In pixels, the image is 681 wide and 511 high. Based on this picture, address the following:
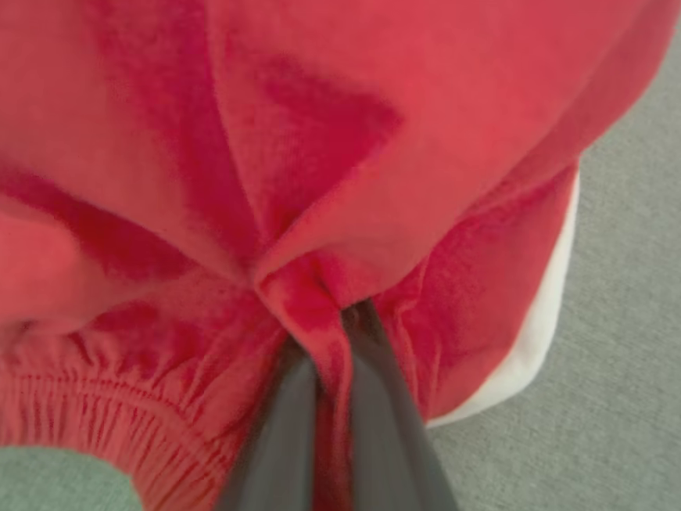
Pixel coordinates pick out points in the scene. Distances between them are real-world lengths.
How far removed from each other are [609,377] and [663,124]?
0.127 m

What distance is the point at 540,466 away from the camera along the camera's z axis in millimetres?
120

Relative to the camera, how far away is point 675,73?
0.619ft

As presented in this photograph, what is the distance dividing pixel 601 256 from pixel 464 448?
0.091 metres

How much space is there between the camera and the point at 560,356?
131mm

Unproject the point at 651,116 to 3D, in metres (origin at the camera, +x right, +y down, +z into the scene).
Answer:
(0.144, -0.065, 0.177)

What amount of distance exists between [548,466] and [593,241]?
8.5 cm

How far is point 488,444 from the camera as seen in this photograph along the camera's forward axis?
11.8 centimetres

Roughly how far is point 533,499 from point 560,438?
0.022 metres

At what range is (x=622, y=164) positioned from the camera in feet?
0.537

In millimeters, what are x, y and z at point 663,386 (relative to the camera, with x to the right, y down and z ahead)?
(119, 48, 135)

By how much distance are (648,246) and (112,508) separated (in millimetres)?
209

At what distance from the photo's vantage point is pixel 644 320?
0.141 metres

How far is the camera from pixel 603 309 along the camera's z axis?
0.457ft

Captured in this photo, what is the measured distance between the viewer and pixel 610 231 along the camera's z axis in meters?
0.150

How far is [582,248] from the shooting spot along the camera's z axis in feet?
0.477

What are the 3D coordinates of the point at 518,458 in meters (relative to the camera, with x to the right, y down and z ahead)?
(0.058, 0.066, 0.119)
